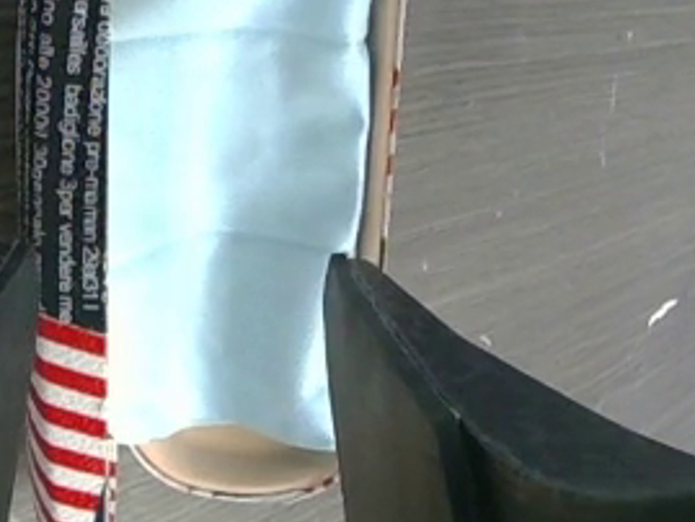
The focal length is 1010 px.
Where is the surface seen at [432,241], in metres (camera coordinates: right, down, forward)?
(0.027, -0.007, 0.347)

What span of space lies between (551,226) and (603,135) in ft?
0.151

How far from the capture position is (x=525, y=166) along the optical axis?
38.3cm

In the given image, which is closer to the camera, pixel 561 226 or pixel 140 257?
pixel 140 257

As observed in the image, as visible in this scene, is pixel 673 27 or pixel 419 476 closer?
pixel 419 476

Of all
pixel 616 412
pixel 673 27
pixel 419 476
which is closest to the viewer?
pixel 419 476

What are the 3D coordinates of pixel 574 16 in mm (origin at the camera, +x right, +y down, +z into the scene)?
(82, -90, 379)

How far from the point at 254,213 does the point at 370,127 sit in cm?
3.2

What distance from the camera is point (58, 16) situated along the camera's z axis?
0.151 metres

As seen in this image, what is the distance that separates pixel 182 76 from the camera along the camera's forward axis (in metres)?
0.208

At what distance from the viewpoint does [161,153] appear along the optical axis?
0.693 ft

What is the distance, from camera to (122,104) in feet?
0.659

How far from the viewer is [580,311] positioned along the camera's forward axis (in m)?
0.455

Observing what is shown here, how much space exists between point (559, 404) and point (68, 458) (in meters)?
0.111

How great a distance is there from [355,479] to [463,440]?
0.044 meters

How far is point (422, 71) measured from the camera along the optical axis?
0.315 meters

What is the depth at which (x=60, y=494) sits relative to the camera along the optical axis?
0.182 meters

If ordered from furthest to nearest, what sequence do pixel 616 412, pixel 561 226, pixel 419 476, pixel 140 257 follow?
pixel 616 412
pixel 561 226
pixel 140 257
pixel 419 476

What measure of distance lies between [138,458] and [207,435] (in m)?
0.019

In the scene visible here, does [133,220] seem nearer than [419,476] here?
No

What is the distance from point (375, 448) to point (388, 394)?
0.036 feet

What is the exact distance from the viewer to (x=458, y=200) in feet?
1.157

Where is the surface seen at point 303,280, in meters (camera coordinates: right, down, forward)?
(-0.011, 0.004, 0.234)
